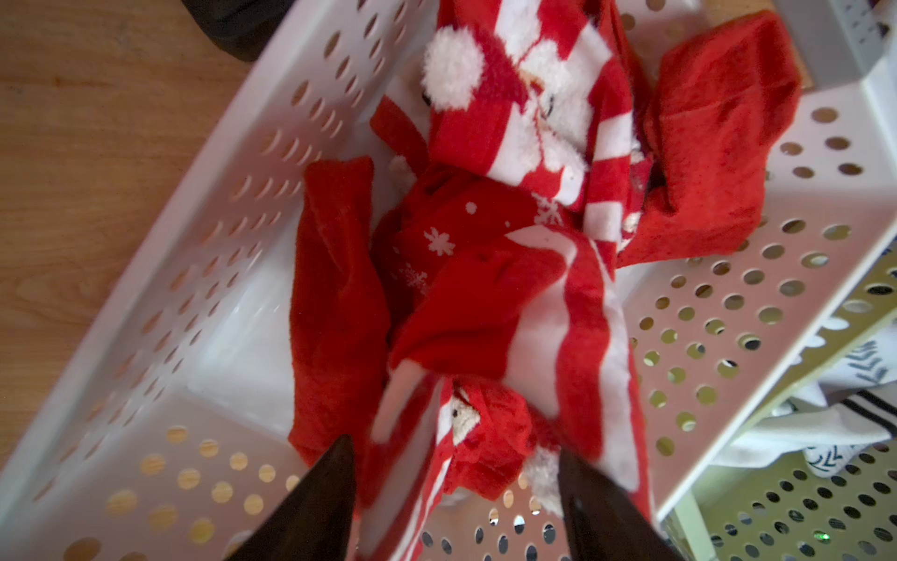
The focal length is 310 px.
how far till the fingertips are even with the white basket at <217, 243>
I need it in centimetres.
2.7 centimetres
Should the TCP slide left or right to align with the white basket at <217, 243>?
left
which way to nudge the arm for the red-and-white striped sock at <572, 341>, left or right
right
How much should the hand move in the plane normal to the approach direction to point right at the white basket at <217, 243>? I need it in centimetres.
left: 7.2 centimetres, up: 5.2 centimetres
